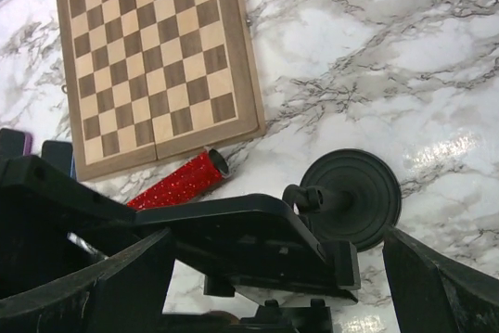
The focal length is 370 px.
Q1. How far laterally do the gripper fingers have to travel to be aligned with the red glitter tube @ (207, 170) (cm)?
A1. Maybe 9.1 centimeters to the left.

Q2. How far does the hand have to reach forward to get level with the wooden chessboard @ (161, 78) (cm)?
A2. Around 32.5 centimeters forward.

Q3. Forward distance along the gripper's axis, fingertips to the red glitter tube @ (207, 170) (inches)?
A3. 8.1 inches more.

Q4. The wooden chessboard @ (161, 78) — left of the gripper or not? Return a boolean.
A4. True

